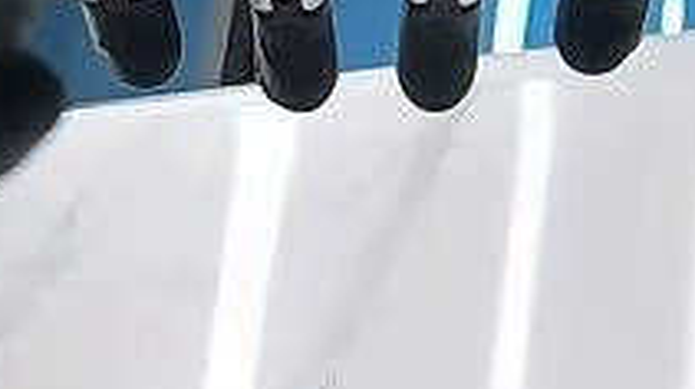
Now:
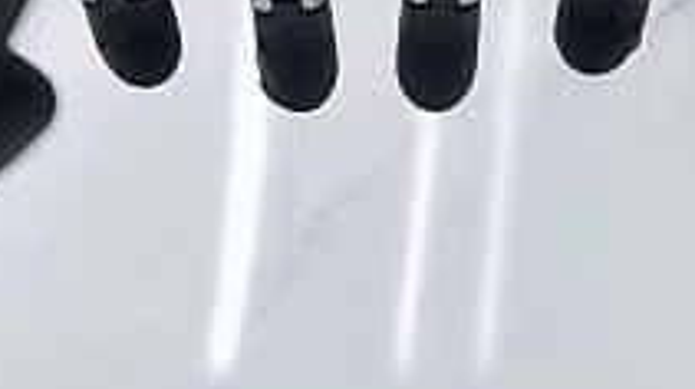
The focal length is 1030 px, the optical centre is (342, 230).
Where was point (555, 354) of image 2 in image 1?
out of view
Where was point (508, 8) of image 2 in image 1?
out of view
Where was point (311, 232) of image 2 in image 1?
out of view
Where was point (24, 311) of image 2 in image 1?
out of view
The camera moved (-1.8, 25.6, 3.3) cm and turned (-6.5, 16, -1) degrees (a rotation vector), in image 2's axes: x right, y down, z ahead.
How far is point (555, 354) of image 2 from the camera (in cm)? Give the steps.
In image 1: out of view, so can't triangulate
Depth by eye ≈ 75.7 cm
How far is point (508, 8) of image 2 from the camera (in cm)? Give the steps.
In image 1: out of view, so can't triangulate
Depth by eye ≈ 79.4 cm
